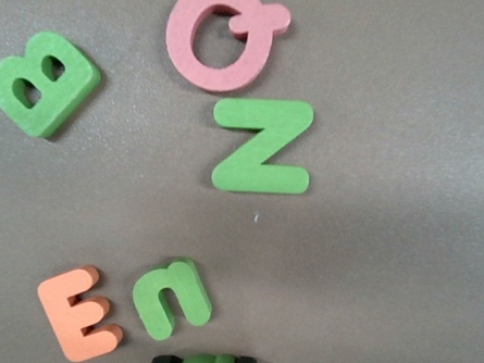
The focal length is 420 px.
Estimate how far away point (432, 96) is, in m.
0.14
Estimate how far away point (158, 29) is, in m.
0.14
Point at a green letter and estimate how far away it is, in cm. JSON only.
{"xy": [178, 277], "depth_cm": 14.4}
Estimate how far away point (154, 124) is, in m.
0.14
